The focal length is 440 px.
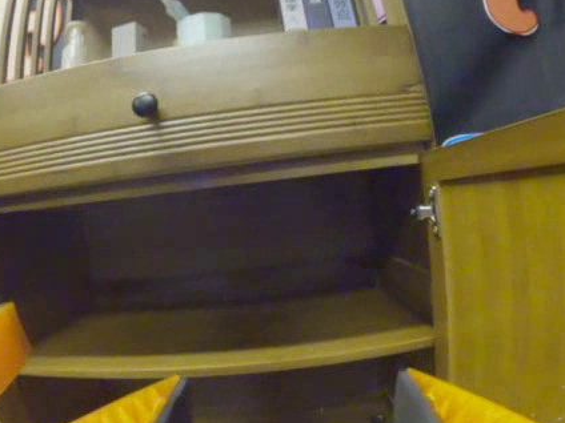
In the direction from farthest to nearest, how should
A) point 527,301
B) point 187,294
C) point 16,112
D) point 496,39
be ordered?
point 496,39, point 187,294, point 16,112, point 527,301

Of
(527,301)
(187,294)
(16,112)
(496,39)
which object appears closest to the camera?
(527,301)

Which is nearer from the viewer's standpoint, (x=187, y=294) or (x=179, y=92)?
(x=179, y=92)

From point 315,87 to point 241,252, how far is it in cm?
35.7

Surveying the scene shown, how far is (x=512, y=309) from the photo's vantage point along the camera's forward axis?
0.955ft

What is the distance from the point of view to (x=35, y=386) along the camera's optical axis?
44.3 centimetres

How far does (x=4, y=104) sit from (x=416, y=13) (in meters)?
0.856

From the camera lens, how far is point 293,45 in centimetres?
39.8

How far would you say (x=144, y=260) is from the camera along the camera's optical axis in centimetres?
66.8

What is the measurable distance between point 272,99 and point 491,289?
279mm

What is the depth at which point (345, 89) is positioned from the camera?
395 millimetres

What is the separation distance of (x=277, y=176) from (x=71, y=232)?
42.1 cm

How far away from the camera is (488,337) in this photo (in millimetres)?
333

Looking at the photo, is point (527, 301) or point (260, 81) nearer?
point (527, 301)

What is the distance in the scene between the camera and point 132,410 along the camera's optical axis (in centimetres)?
11.7

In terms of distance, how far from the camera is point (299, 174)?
399 millimetres

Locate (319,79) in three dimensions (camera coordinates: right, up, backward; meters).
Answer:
(0.036, 0.146, -0.396)

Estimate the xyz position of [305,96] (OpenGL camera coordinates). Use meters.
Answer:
(0.022, 0.125, -0.394)

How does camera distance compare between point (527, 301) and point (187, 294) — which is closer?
point (527, 301)

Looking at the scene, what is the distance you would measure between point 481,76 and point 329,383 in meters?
0.803

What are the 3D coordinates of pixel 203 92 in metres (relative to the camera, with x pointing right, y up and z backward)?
(-0.077, 0.131, -0.393)

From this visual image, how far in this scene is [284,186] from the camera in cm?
67.2

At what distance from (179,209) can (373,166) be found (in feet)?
1.221
